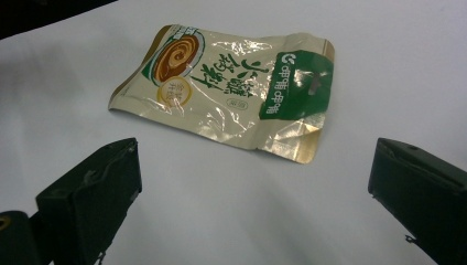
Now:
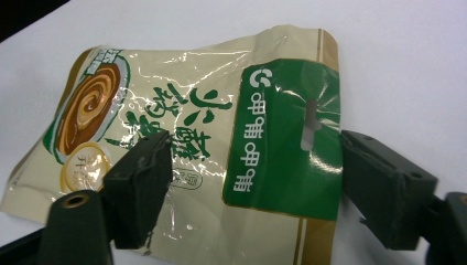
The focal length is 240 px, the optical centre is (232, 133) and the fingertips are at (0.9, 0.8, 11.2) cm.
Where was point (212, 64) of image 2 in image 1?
[257, 47]
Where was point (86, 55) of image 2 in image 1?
[168, 28]
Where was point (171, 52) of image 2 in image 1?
[231, 36]
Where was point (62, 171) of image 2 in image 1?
[158, 90]
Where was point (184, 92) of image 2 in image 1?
[238, 60]
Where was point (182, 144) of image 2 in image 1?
[235, 87]
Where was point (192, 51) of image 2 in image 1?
[245, 38]
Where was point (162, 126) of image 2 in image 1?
[223, 76]
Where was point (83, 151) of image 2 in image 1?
[173, 81]
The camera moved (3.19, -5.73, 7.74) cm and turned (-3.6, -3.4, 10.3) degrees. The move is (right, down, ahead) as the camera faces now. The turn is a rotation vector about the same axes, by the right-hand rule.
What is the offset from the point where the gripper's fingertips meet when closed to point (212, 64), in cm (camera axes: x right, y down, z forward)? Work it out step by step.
Same point in image 1: (257, 47)
Lens distortion: small
Corrected for the turn = (257, 47) rotated by (3.6, 3.4, -10.3) degrees = (255, 25)
Disparity in x = 255 - 212 = 43 px
Pixels from centre = 255 - 232 = 23 px
Depth = (focal length × move right - pixels from centre × move ahead) / disparity = (240 × 3.19 - 23 × 7.74) / 43 = (765.6 - 178.02) / 43 = 587.58 / 43 = 13.7 cm
Right of the camera = (x - centre x) × depth / focal length = (212 - 232) × 13.7 / 240 = -1.1 cm
Down from the camera = (y - centre y) × depth / focal length = (64 - 133) × 13.7 / 240 = -3.9 cm
From the fingertips = (right, down, depth) - fingertips = (-1.1, -3.9, 13.7) - (0.9, 0.8, 11.2) = (-2.0, -4.7, 2.5) cm
Between the fingers? no
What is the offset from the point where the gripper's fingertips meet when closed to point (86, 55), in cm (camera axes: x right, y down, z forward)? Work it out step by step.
Same point in image 1: (168, 28)
Lens distortion: small
Corrected for the turn = (168, 28) rotated by (3.6, 3.4, -10.3) degrees = (162, 24)
Disparity in x = 162 - 86 = 76 px
Pixels from centre = 162 - 232 = -70 px
Depth = (focal length × move right - pixels from centre × move ahead) / disparity = (240 × 3.19 - (-70) × 7.74) / 76 = (765.6 - (-541.8)) / 76 = 1307.4 / 76 = 17.2 cm
Right of the camera = (x - centre x) × depth / focal length = (86 - 232) × 17.2 / 240 = -10.5 cm
Down from the camera = (y - centre y) × depth / focal length = (55 - 133) × 17.2 / 240 = -5.6 cm
From the fingertips = (right, down, depth) - fingertips = (-10.5, -5.6, 17.2) - (0.9, 0.8, 11.2) = (-11.4, -6.4, 6.0) cm
Between the fingers? no
